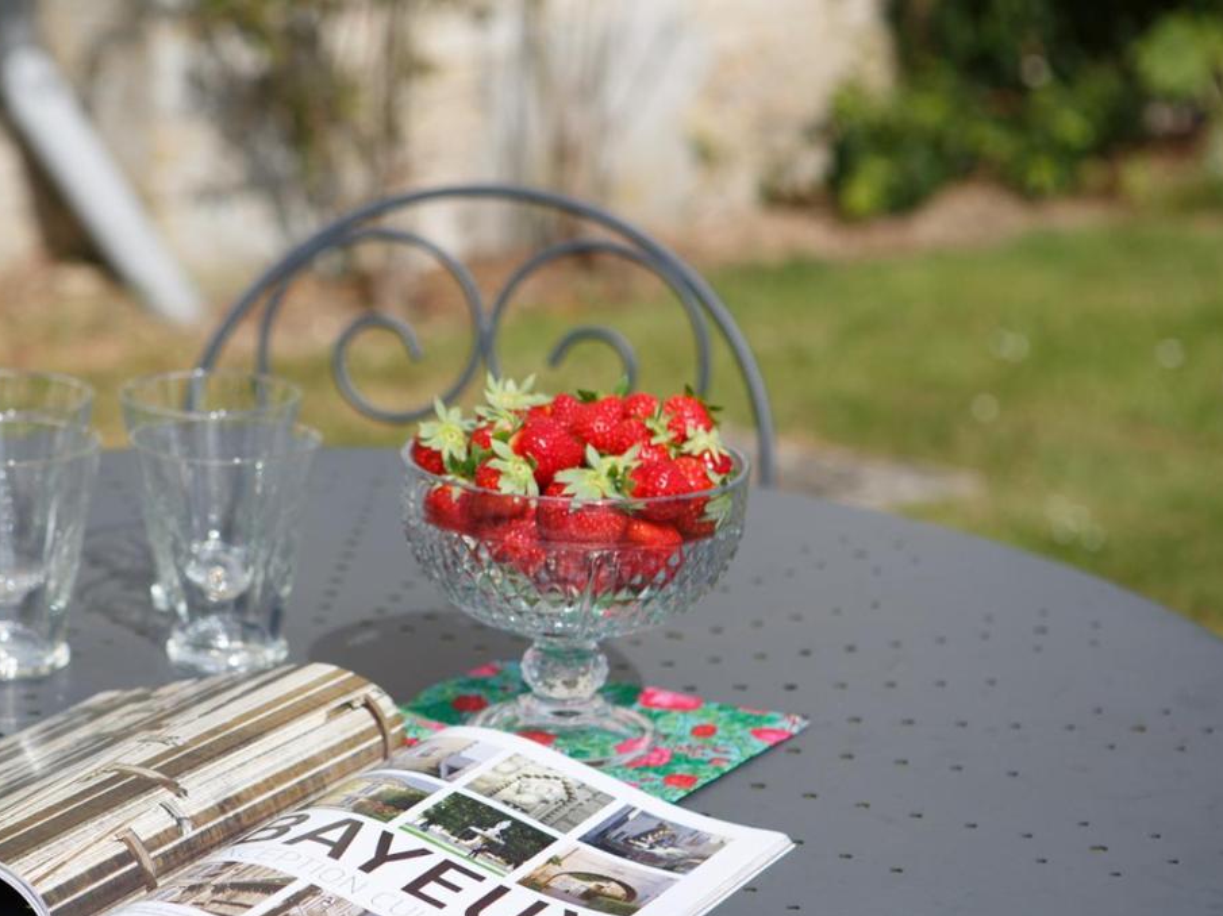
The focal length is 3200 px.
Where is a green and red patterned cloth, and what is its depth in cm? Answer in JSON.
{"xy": [673, 716], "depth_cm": 148.2}
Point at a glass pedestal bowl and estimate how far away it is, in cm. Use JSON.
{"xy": [572, 587], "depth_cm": 139.2}
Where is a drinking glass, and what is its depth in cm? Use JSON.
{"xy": [14, 515], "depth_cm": 153.4}
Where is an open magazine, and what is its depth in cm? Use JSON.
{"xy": [311, 855], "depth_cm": 128.8}
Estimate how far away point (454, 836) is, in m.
1.317
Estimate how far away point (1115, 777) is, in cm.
141.8
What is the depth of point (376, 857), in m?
1.293
